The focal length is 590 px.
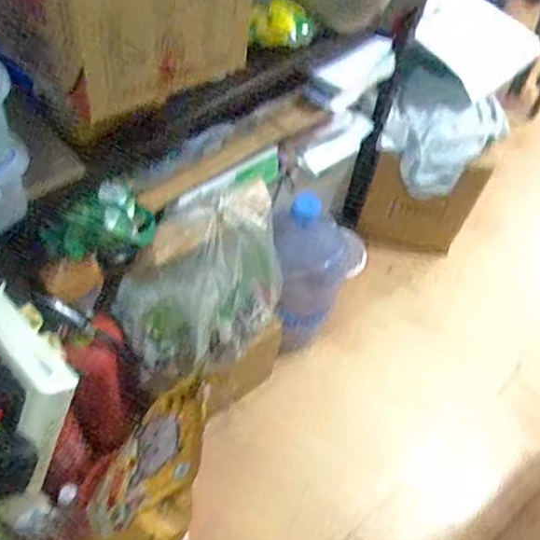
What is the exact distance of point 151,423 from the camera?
107.3 cm

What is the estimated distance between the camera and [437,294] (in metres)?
1.704

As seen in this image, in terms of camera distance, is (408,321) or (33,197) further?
(408,321)

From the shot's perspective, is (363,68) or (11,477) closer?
(11,477)

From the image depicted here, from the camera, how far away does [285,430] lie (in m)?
1.458

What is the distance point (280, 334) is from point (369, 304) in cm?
42.9

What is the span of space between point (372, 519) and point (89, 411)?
679mm

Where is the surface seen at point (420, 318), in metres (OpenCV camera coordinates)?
(0.409, 0.135, 1.693)

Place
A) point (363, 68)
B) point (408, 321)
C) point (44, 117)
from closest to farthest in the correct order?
point (44, 117) → point (363, 68) → point (408, 321)

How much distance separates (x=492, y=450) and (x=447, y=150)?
2.385ft

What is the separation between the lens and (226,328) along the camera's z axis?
1.101 metres

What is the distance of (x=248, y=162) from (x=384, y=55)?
0.364 metres

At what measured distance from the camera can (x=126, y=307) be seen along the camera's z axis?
1.063m

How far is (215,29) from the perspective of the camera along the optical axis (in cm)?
75.3

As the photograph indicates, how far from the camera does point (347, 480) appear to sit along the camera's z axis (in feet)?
4.616

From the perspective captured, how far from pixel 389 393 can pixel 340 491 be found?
31.1 centimetres

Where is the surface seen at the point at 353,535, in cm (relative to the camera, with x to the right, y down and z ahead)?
(18.0, 57.6, 129.8)

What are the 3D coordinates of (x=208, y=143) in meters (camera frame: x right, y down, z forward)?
(-0.108, -0.220, 1.034)

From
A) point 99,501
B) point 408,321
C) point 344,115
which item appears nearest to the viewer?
point 99,501

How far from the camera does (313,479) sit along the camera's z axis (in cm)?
138.6

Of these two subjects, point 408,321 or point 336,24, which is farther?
point 408,321

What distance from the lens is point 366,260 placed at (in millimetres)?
1680

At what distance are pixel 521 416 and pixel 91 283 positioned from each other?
44.02 inches
